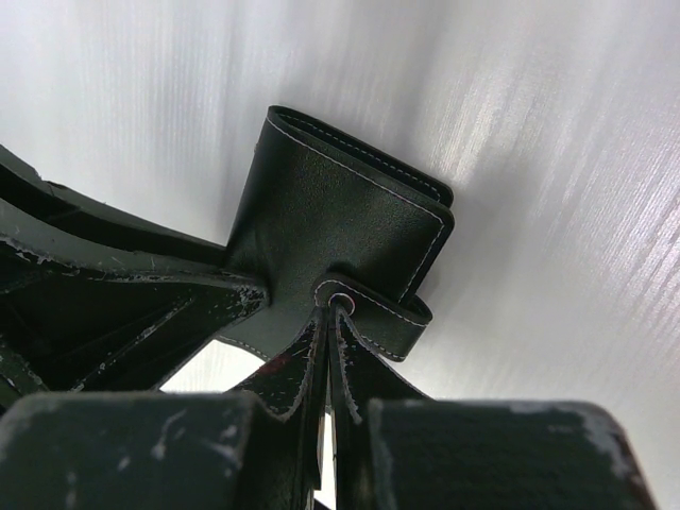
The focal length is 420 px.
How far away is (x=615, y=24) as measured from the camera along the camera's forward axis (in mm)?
108

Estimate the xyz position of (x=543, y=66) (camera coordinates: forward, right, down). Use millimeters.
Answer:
(118, 58, -55)

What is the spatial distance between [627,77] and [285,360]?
115 millimetres

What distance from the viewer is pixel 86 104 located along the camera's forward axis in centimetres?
21.6

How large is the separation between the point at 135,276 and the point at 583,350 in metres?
0.144

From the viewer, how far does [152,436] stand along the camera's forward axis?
0.032 meters

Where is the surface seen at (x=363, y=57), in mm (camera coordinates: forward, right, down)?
(141, 8, -68)

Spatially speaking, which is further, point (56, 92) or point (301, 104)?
point (56, 92)

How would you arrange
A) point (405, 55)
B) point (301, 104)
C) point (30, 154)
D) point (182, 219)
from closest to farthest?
point (405, 55)
point (301, 104)
point (182, 219)
point (30, 154)

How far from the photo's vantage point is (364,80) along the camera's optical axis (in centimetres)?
14.4

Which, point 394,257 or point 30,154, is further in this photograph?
point 30,154

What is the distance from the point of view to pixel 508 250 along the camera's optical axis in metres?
0.138

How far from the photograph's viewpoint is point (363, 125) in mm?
149

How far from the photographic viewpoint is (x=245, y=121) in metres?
0.172

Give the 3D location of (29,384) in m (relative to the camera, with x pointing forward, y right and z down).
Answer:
(0.112, -0.084, 0.034)

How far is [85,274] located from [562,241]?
140mm

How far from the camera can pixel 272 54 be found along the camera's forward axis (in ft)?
0.516

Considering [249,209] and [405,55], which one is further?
[249,209]

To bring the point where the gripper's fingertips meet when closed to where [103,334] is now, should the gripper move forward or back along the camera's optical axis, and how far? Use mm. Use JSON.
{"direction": "back", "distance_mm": 20}

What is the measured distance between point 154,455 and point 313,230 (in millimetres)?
126

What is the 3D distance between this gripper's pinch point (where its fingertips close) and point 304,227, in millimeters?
34

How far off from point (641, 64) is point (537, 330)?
0.274 feet

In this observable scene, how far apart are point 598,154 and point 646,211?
0.069 feet

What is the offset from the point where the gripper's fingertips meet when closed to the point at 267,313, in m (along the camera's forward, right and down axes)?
(0.031, -0.028, 0.004)

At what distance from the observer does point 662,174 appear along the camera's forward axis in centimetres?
11.3

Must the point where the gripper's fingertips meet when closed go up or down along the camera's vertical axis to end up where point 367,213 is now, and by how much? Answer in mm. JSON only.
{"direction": "up", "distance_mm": 35}

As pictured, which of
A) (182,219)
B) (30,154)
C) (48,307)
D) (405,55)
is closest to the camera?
(48,307)
